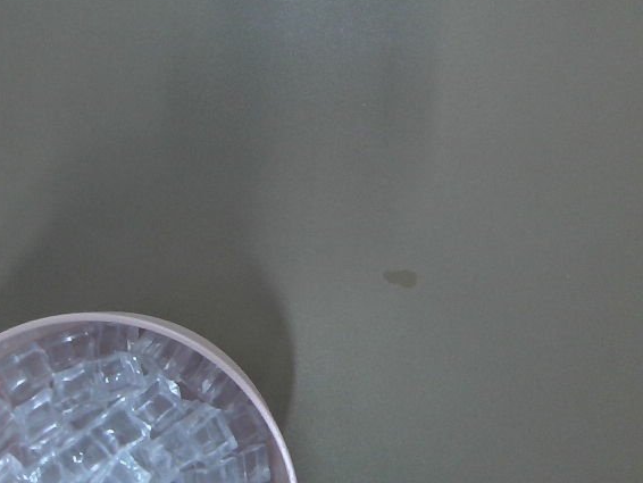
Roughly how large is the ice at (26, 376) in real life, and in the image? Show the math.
Physical size ≈ 2.5 cm
Opposite edges: (14, 353), (35, 393)
Size in pixels = √((35 − 14)² + (393 − 353)²) = 45 px
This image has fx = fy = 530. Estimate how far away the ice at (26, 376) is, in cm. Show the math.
Depth = focal length × physical size / size in pixels = 530 × 2.5 / 45 = 29.4 cm
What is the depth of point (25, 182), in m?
0.344
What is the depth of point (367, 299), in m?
0.345
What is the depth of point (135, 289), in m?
0.345
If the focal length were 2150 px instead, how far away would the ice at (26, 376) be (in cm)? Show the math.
Depth = focal length × physical size / size in pixels = 2150 × 2.5 / 45 = 119.4 cm
